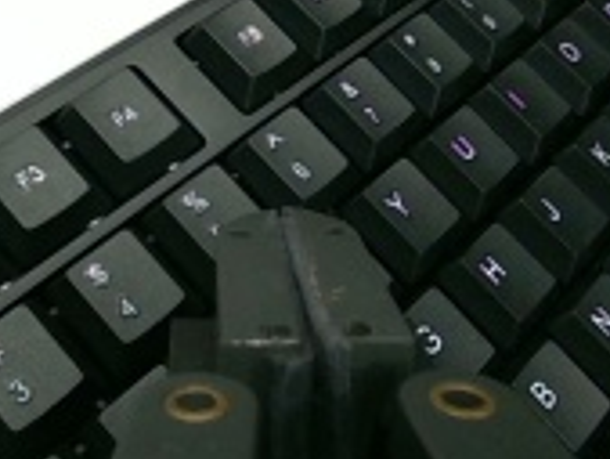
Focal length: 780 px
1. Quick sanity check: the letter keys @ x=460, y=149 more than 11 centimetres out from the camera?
Yes
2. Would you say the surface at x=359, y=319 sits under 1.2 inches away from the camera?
No
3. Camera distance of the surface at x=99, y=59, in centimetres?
12.9 centimetres
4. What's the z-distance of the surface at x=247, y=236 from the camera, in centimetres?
9.5 centimetres
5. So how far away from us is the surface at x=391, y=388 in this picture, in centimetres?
7.7 centimetres
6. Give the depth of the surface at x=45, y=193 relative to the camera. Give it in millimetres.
112 millimetres
